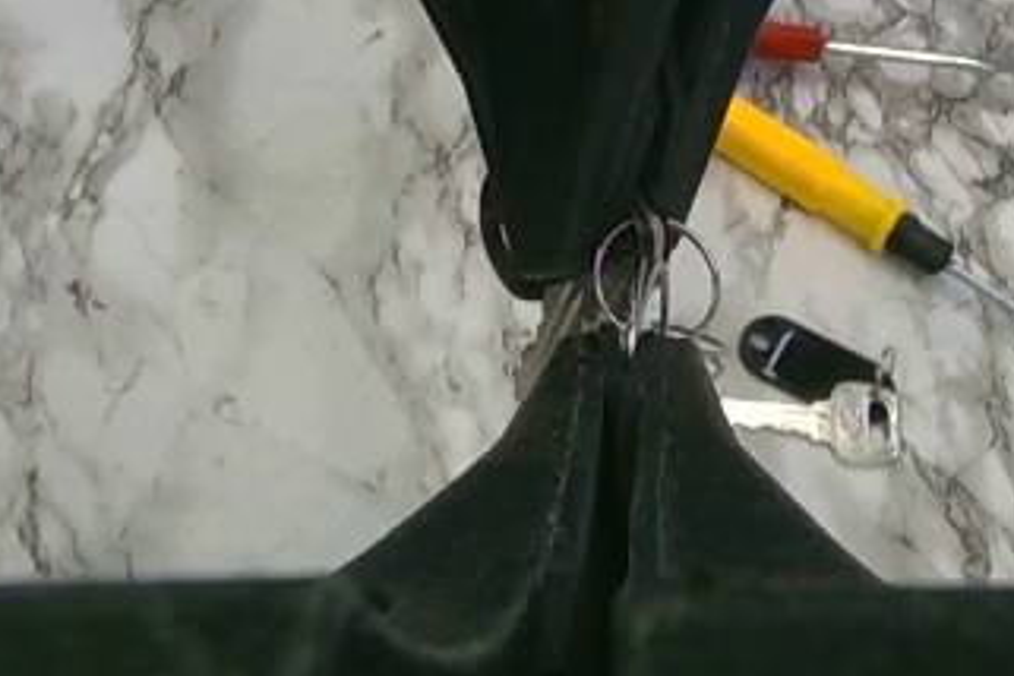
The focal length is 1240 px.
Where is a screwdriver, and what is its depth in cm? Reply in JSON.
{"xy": [759, 143], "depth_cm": 40.9}
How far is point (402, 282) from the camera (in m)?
0.367
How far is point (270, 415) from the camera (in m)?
0.332
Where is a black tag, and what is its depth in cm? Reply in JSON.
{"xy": [788, 355], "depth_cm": 36.8}
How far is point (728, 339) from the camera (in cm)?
37.3
